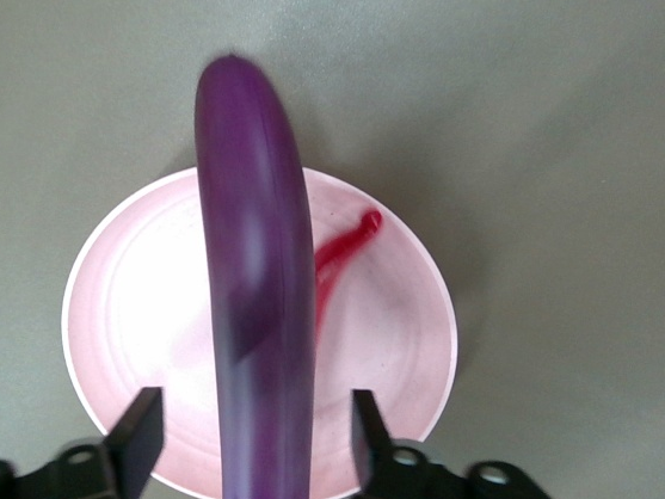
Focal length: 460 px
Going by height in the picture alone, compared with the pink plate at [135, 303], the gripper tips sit lower.
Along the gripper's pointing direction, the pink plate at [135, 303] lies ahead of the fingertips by 8.3 cm.
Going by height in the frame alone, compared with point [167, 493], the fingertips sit higher.
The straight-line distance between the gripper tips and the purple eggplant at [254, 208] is 7.7 cm.
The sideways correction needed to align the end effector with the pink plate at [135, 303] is 7.0 cm to the left.
